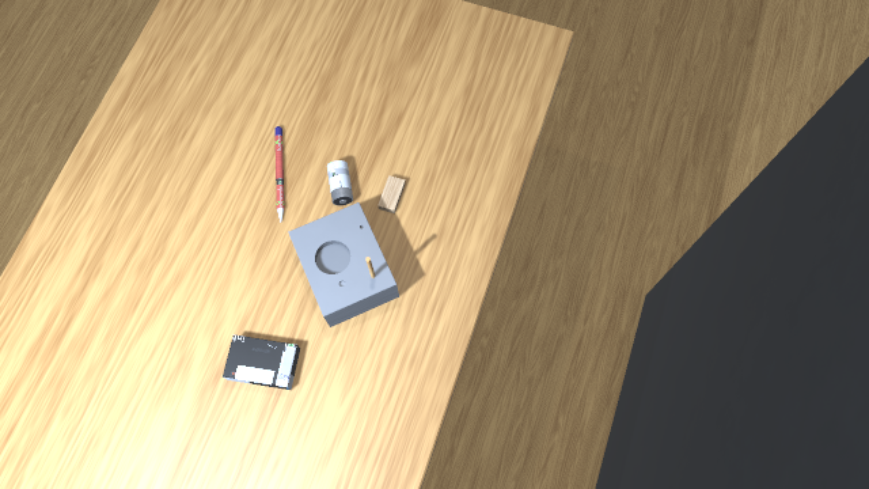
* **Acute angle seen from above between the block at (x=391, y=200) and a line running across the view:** 73°
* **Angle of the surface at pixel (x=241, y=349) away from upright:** 90°
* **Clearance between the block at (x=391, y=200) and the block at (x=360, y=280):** 0.9 in
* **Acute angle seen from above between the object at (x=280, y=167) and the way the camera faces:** 3°
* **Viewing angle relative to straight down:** 20°
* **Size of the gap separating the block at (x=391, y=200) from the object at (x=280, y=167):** 4.6 in
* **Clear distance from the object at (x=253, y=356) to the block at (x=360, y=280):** 1.6 in
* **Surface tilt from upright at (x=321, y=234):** 89°
